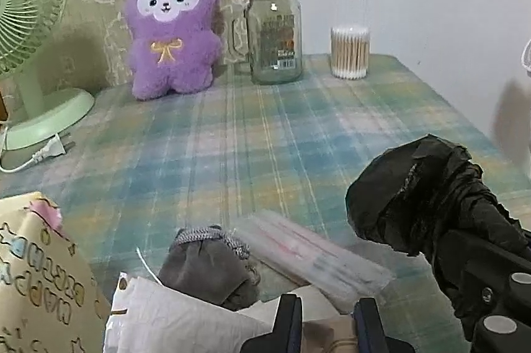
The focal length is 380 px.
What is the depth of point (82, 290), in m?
0.17
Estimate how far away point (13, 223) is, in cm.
14.9
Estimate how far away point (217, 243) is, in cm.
21.8
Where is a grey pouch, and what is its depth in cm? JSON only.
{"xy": [205, 271], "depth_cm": 20.1}
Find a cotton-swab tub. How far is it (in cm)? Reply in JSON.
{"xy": [351, 51], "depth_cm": 50.3}
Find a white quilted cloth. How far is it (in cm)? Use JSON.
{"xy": [171, 327], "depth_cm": 10.0}
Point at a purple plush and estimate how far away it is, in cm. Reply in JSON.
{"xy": [174, 23], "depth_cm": 44.4}
